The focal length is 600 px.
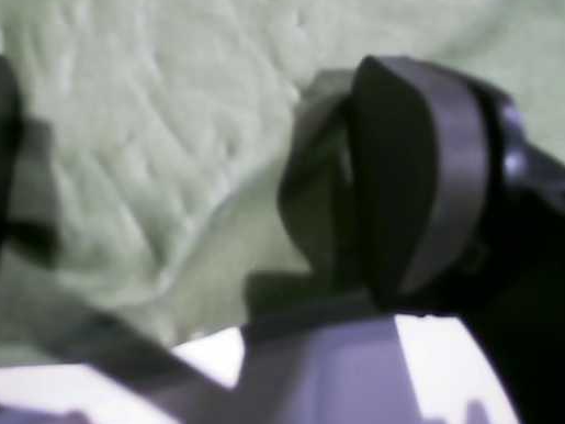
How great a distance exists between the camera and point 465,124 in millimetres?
76

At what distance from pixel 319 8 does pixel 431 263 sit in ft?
0.209

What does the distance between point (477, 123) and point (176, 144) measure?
56 mm

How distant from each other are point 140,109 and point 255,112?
0.022m

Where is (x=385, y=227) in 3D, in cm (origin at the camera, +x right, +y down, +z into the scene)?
(1.4, 0.2, 8.9)

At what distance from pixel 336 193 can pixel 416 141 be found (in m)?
0.039

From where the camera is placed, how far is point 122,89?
0.361ft

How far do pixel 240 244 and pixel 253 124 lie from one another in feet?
0.076

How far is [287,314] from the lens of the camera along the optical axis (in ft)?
0.394

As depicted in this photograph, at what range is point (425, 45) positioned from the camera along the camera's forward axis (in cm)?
12.8

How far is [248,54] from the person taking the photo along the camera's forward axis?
117 millimetres

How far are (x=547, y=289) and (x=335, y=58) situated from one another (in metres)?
0.064

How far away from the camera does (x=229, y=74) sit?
116 mm

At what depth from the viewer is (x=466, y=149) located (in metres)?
0.076

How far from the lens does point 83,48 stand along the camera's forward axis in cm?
10.8

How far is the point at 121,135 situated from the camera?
0.360 ft

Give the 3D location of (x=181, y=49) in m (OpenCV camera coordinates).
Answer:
(-0.020, -0.032, 0.113)

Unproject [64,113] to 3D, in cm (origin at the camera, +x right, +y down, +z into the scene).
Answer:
(-4.1, -1.8, 10.7)
